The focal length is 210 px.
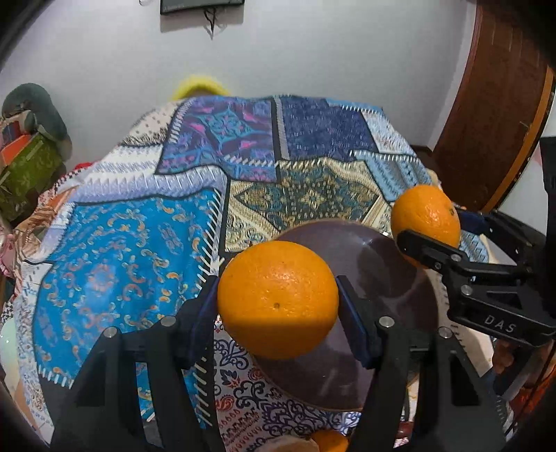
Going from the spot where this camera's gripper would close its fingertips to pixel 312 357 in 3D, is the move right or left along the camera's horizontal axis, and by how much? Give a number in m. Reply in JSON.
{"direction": "right", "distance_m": 0.027}

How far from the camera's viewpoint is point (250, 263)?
0.10 m

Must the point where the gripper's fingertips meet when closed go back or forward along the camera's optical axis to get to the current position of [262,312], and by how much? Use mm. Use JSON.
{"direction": "back", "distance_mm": 44}

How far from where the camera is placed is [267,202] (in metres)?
0.28

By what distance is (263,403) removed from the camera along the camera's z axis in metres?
0.12

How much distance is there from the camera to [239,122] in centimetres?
37.8

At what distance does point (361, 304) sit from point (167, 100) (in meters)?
1.25

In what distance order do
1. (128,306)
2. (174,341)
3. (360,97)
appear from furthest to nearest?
1. (360,97)
2. (128,306)
3. (174,341)

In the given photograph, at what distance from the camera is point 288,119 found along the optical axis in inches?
16.36

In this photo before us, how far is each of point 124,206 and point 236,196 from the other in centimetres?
15.6

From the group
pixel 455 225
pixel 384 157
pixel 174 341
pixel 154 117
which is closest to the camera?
pixel 174 341

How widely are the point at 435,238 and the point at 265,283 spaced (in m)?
0.12

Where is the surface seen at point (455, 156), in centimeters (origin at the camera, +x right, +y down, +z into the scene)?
(161.2, -61.8, 138.7)

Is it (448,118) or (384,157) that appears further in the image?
(448,118)

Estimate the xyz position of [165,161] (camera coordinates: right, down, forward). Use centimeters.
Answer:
(-17.3, -9.5, 28.4)

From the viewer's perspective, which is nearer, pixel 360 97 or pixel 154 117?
pixel 154 117

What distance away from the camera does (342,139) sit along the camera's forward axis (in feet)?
1.26

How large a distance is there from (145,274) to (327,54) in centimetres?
133.1

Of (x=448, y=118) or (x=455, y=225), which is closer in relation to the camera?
(x=455, y=225)

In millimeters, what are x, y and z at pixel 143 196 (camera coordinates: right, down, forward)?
(-182, -37, 244)

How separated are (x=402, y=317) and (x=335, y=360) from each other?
8.3 cm

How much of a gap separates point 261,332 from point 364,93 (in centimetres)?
155.0

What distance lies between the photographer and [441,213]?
0.12 m

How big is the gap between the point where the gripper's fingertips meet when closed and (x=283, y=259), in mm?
36

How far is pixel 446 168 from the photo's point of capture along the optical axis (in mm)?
1507

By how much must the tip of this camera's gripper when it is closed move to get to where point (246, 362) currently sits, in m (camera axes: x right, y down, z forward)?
(-0.025, 0.074, 0.011)

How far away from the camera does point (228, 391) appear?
0.12 metres
